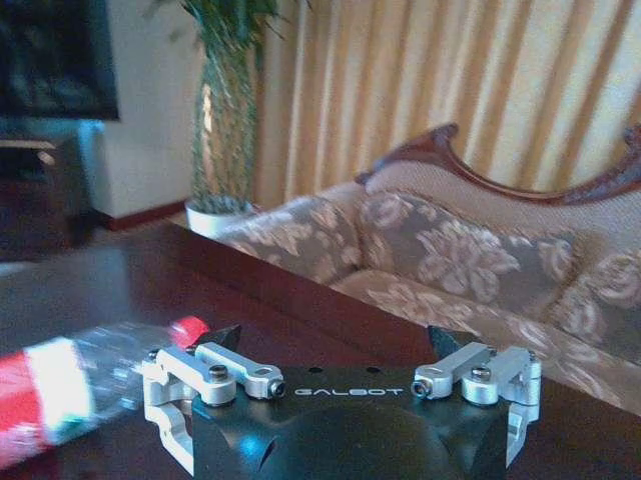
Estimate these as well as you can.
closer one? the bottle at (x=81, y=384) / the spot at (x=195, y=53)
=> bottle at (x=81, y=384)
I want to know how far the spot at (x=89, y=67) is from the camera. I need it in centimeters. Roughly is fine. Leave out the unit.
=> 184
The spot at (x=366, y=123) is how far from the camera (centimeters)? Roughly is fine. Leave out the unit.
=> 219
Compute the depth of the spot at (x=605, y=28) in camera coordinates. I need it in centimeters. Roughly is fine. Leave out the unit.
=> 151
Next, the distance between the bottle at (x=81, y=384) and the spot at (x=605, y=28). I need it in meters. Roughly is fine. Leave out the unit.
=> 2.01
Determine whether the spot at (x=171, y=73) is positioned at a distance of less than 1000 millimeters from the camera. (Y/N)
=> N
